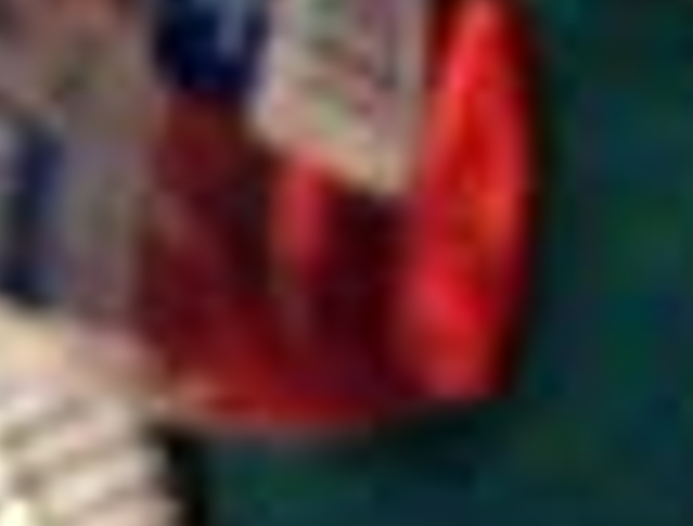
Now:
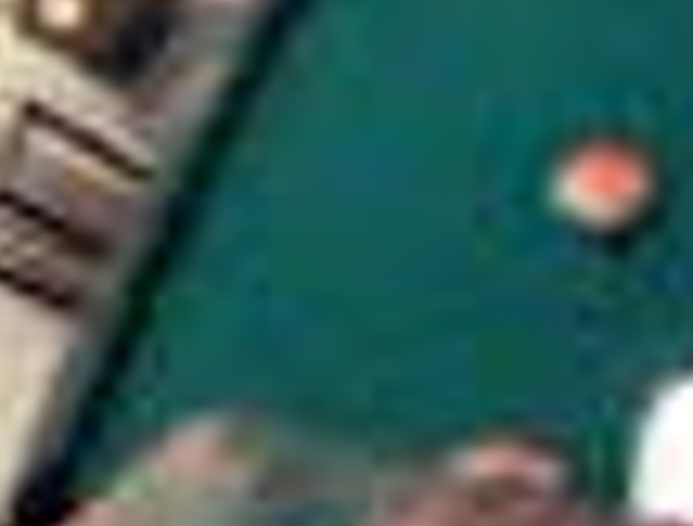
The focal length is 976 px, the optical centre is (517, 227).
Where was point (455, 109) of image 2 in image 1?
out of view
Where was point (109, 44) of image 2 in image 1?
out of view
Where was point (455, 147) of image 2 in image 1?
out of view
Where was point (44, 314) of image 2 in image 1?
out of view
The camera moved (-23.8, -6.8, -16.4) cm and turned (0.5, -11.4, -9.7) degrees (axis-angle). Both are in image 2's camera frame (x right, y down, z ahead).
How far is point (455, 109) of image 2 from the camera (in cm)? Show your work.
Match in image 1: out of view, so can't triangulate
Depth ≈ 83.9 cm
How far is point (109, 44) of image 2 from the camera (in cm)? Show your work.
Match in image 1: out of view, so can't triangulate
Depth ≈ 316.7 cm
